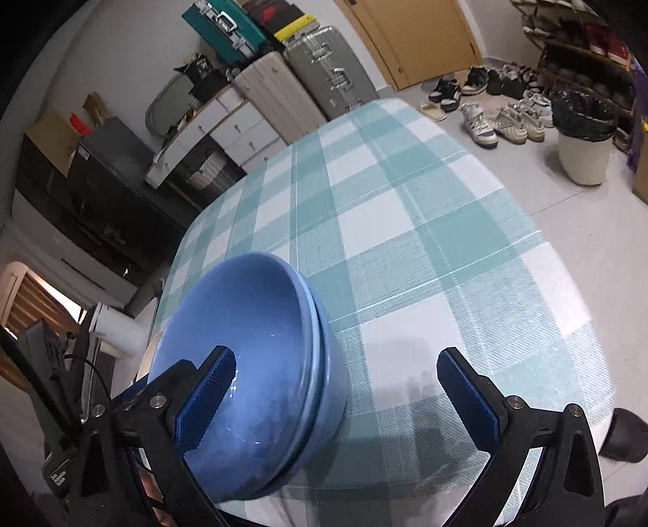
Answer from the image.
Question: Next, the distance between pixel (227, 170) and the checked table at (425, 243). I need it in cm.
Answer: 176.3

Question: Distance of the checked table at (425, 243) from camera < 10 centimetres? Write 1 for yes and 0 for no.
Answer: 0

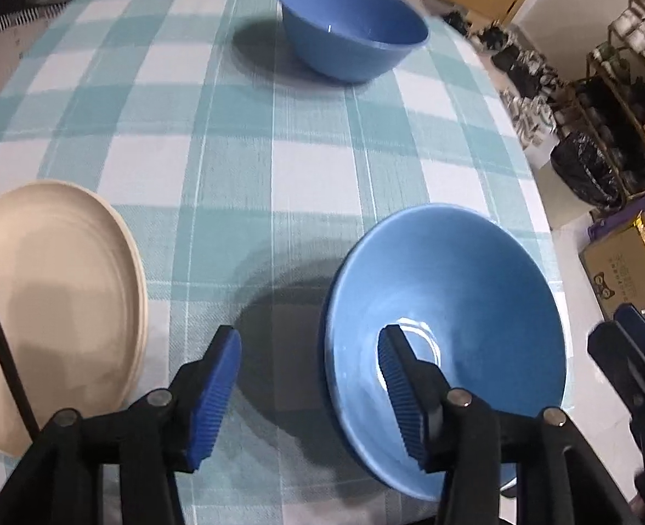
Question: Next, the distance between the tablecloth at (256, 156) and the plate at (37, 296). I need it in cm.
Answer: 21.7

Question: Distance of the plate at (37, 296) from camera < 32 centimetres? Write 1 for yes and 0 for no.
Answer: 1

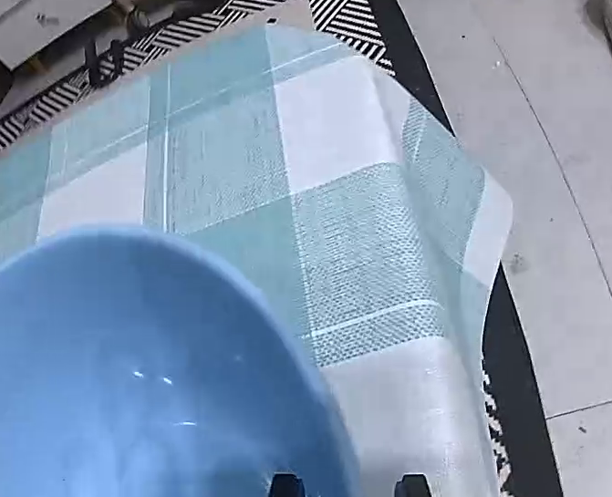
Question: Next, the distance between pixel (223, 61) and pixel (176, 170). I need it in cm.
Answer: 7.5

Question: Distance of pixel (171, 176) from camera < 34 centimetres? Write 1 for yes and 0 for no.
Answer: 1

